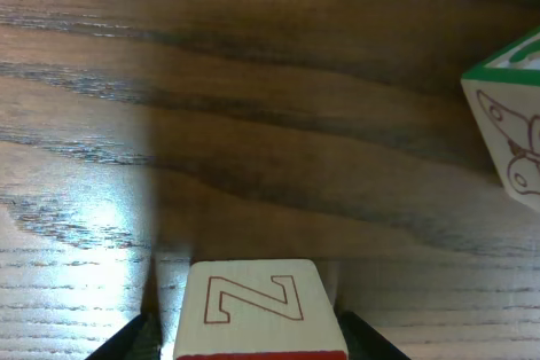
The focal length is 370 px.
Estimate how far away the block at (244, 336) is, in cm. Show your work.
True size ≈ 2.9 cm
Endpoints: (177, 336), (342, 336)
Size in pixels = 342 − 177 = 165 px
Depth = focal length × true size / size in pixels = 370 × 2.9 / 165 = 6.5 cm
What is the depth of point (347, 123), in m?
0.078
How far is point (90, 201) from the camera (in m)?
0.083
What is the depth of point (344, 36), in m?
0.072
